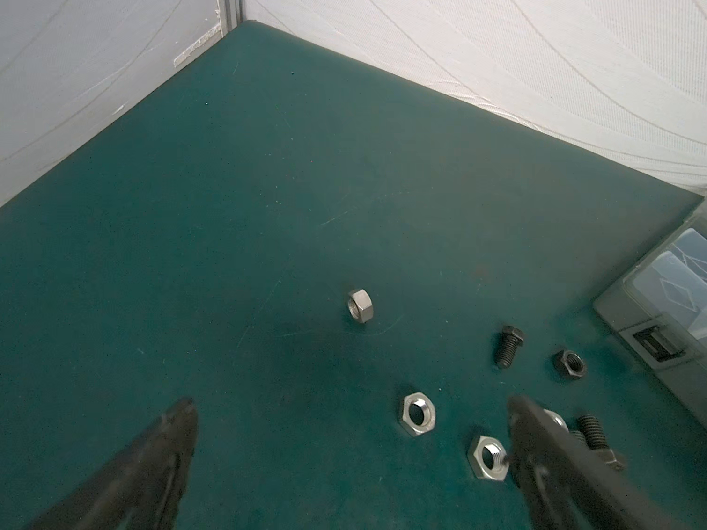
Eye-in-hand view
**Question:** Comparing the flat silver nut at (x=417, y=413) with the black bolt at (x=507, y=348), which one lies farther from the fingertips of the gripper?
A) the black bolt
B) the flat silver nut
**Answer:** A) the black bolt

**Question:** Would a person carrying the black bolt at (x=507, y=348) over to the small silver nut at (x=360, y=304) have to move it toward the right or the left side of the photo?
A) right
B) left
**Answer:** B) left

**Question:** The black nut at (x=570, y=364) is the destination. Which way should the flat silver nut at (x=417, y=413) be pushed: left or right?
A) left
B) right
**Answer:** B) right

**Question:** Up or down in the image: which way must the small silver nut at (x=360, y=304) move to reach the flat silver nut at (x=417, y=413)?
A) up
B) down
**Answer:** B) down

